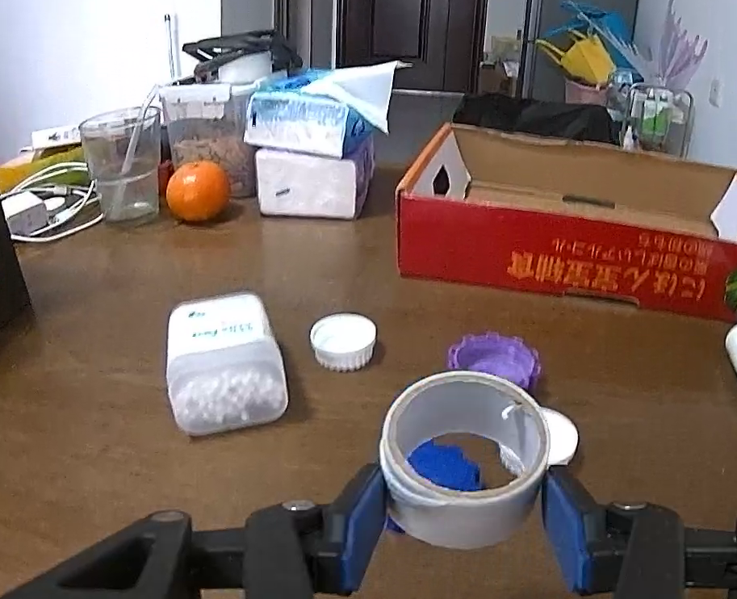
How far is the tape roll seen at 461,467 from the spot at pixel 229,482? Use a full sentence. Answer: The tape roll seen at 461,467 and the spot at pixel 229,482 are 11.9 cm apart.
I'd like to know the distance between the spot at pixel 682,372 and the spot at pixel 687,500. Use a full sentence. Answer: A straight line from the spot at pixel 682,372 to the spot at pixel 687,500 would be 12.1 cm long.
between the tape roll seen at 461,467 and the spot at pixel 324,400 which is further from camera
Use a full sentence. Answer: Ranking the tape roll seen at 461,467 and the spot at pixel 324,400 by depth, the farther comes out as the spot at pixel 324,400.
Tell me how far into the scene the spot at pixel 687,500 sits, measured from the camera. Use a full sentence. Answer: The spot at pixel 687,500 appears at a camera distance of 27.0 cm.
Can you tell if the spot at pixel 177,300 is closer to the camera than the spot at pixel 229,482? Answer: no
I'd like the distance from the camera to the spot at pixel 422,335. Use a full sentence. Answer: The distance between the camera and the spot at pixel 422,335 comes out to 41.0 cm.
